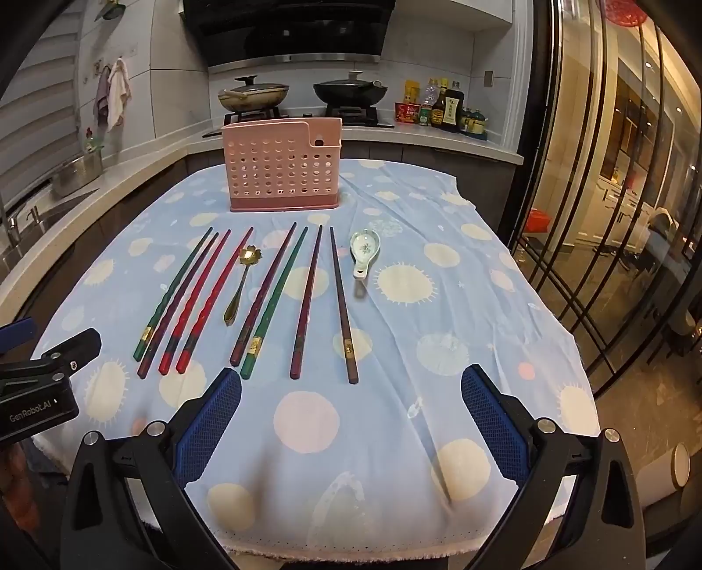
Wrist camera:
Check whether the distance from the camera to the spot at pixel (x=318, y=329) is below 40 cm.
Yes.
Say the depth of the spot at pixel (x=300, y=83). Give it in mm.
Approximately 1088 mm.
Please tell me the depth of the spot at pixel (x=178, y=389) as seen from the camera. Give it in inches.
Approximately 7.1 in.
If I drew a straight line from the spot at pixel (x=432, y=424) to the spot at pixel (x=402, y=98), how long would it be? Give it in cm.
Approximately 155.6 cm.
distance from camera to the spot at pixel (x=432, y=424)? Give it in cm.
Approximately 17.7 cm.
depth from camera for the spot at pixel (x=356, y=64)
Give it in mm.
Approximately 1040 mm.
